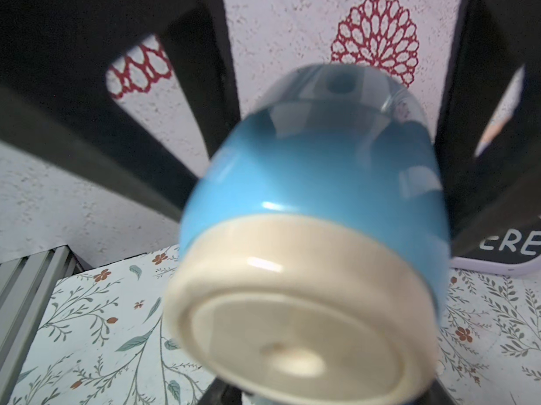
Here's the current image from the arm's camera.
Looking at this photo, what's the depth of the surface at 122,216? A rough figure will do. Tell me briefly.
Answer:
About 46 centimeters.
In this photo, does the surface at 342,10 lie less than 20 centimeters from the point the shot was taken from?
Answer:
No
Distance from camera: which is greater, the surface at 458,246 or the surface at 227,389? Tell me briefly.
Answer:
the surface at 227,389
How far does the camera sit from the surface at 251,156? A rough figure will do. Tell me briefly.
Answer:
6 centimeters, roughly.
